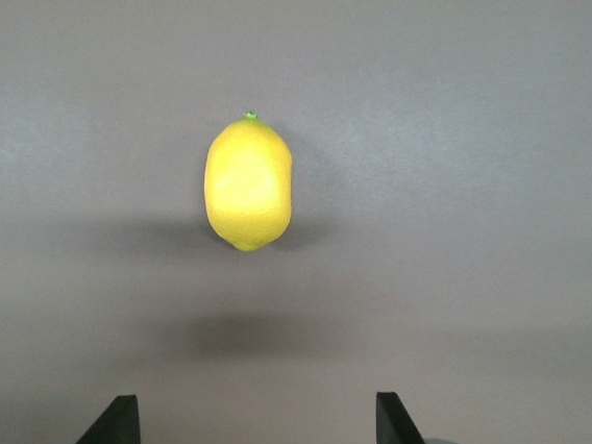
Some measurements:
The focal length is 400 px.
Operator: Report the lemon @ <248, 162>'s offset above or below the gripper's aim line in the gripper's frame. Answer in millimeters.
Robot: 104 mm up
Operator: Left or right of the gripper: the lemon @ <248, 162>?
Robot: left
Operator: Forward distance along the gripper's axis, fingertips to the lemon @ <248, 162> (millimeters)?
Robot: roughly 89 mm
